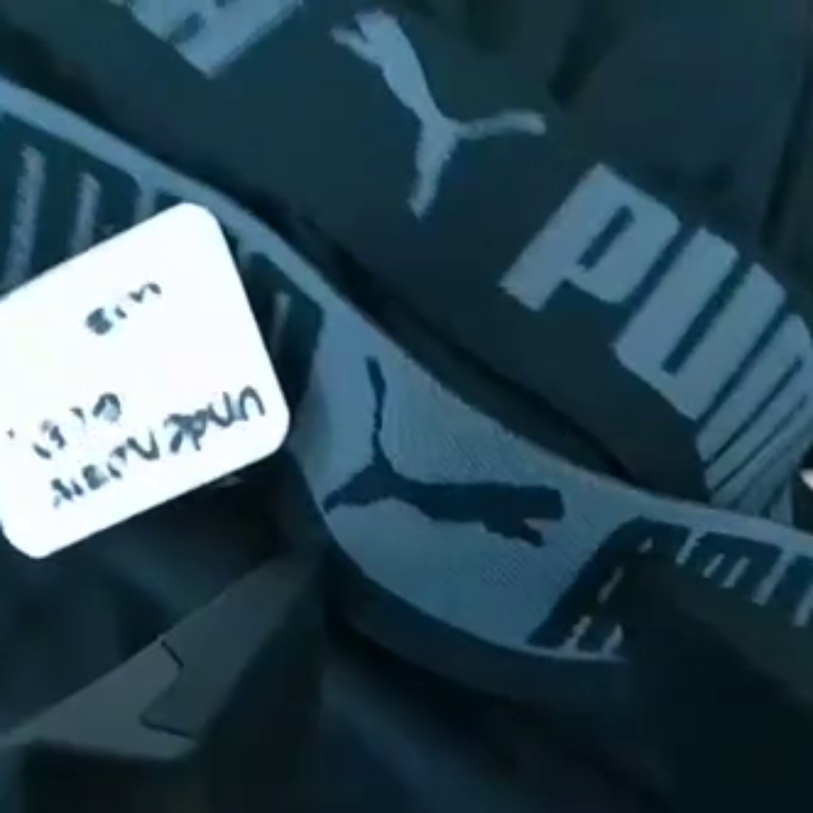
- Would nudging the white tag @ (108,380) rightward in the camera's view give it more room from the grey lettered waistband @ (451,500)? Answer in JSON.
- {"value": "no"}
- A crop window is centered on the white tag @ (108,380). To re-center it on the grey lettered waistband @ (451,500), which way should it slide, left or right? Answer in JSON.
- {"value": "right"}
